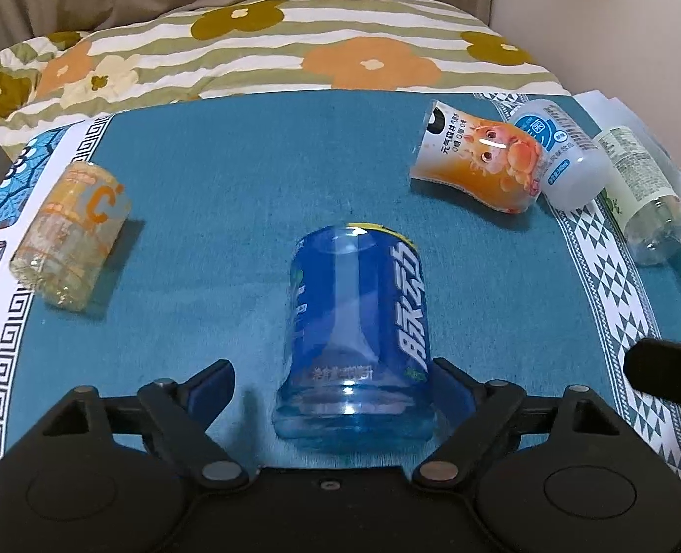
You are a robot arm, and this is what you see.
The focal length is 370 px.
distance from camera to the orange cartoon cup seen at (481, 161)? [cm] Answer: 20.9
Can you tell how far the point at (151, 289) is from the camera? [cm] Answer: 20.8
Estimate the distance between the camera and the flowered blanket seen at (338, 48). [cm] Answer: 73.0
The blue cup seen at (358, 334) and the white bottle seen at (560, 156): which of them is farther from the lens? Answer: white bottle
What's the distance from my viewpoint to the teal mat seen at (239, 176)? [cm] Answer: 25.9
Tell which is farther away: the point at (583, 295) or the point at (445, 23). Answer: point at (445, 23)
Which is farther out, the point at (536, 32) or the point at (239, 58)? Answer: point at (536, 32)
